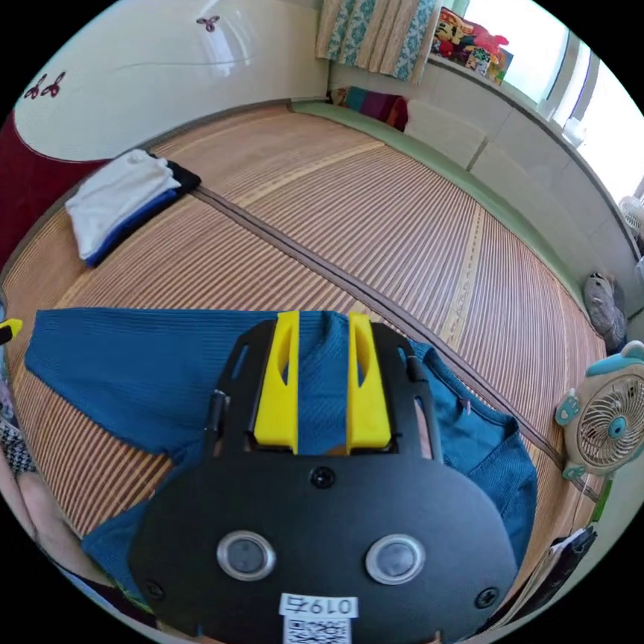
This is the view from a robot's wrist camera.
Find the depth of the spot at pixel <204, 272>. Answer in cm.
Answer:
about 29 centimetres
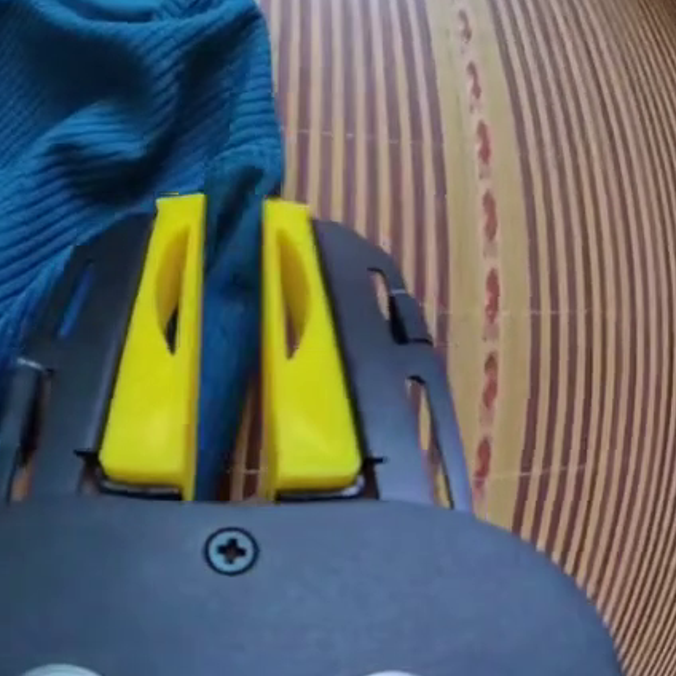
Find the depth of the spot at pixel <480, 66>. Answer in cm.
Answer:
about 17 centimetres
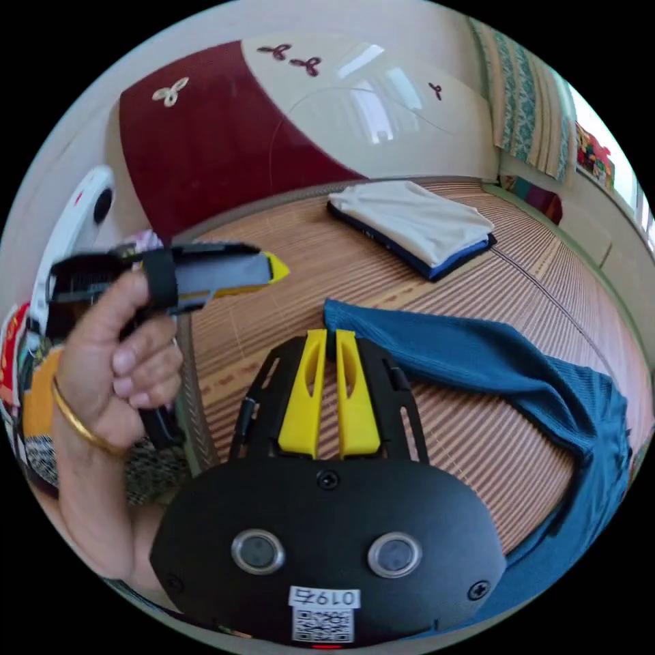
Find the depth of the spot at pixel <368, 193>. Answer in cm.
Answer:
about 42 centimetres
